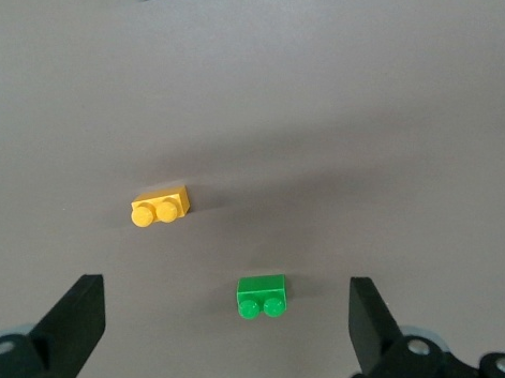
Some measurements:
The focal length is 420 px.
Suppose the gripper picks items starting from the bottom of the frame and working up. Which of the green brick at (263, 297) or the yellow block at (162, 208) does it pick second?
the yellow block

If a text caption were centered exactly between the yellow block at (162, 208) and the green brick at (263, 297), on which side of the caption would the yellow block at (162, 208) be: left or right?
left

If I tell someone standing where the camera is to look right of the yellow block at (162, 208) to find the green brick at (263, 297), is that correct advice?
yes

